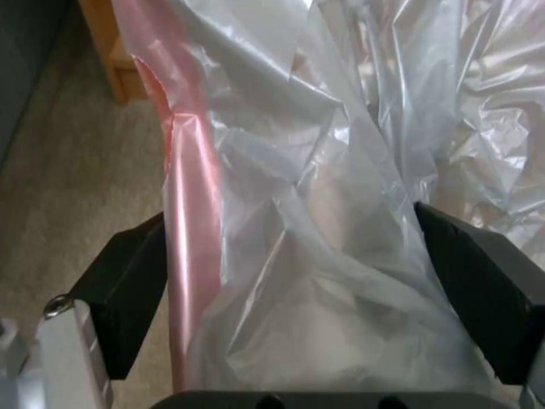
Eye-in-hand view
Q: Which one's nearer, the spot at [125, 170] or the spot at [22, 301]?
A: spot at [22, 301]
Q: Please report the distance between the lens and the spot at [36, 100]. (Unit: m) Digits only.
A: 0.440
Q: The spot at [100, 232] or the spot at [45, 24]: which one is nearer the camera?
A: spot at [100, 232]
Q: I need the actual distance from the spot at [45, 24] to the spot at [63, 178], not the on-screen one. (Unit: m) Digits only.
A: 0.221
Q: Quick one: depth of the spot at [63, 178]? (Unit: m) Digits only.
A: 0.398
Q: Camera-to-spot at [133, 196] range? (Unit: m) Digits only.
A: 0.405
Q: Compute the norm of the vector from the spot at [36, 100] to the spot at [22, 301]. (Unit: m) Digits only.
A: 0.247
